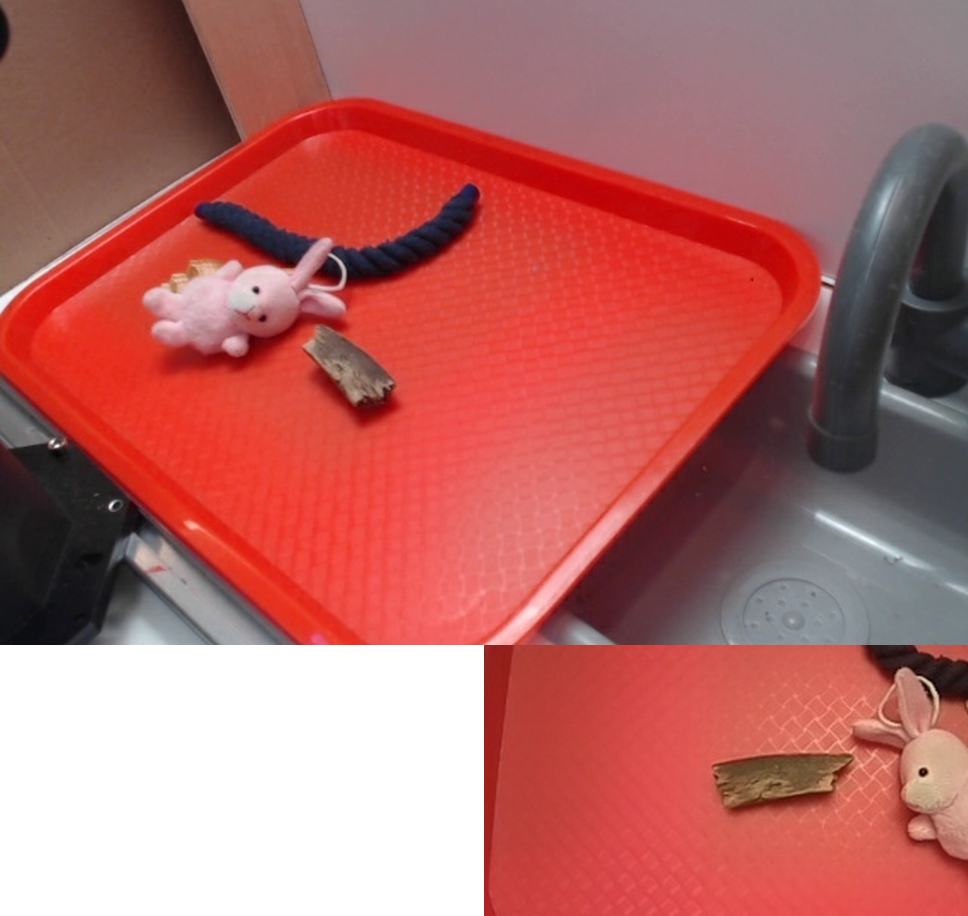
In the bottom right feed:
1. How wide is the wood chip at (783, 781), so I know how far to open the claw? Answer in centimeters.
2.2 cm
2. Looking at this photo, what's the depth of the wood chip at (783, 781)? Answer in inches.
10.8 in
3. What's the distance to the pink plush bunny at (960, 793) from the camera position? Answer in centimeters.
25.5 cm
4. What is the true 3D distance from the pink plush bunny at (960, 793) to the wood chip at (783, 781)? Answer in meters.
0.083 m
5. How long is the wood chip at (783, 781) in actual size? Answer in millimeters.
65 mm
